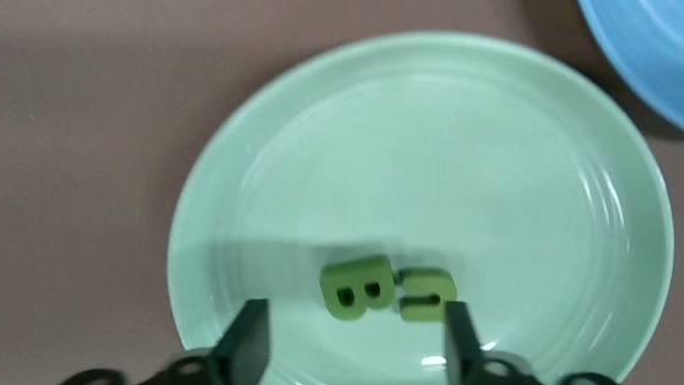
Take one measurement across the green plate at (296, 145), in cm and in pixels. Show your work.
True span ~ 19.0 cm
Opposite edges: (174, 319), (652, 156)
Span in the image = sqrt((652 - 174)**2 + (319 - 156)**2) = 505 px
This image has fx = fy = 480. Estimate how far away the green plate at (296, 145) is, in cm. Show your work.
Depth = focal length * true span / span in the image = 480 * 19.0 / 505 = 18.1 cm
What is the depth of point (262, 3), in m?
0.175
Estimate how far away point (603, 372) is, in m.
0.210
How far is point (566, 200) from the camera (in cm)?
20.0
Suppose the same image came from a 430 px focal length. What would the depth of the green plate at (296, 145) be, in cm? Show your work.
Depth = focal length * true span / span in the image = 430 * 19.0 / 505 = 16.2 cm
